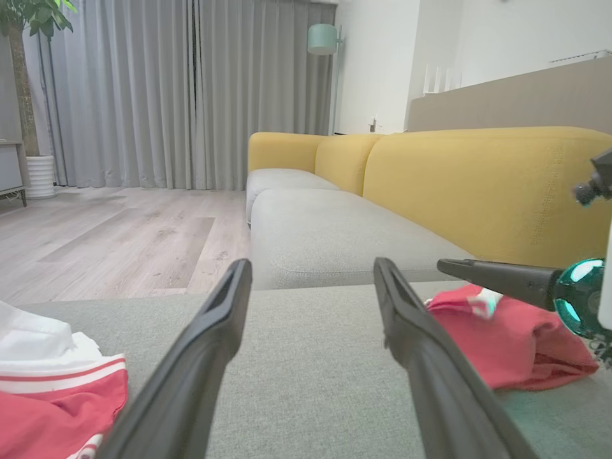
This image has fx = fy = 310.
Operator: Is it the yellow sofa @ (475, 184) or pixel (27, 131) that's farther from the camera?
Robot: Pixel (27, 131).
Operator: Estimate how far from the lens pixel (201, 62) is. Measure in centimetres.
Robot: 333.4 cm.
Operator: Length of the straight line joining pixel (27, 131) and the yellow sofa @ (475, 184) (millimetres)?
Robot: 3381 mm.
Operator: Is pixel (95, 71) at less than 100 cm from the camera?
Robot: No.
